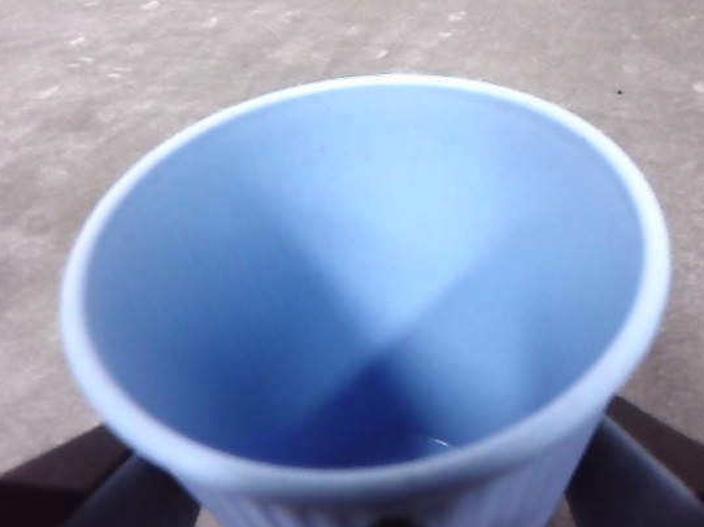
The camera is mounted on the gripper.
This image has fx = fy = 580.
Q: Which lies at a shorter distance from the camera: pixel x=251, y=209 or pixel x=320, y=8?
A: pixel x=251, y=209
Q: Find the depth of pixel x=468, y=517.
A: 2.6 inches
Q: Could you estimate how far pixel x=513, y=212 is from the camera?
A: 4.3 inches
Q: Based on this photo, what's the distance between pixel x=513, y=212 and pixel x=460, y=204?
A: 0.5 inches
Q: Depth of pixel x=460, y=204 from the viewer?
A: 4.6 inches
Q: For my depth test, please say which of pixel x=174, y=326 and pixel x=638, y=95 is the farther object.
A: pixel x=638, y=95
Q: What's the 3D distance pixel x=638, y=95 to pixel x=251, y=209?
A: 9.7 inches
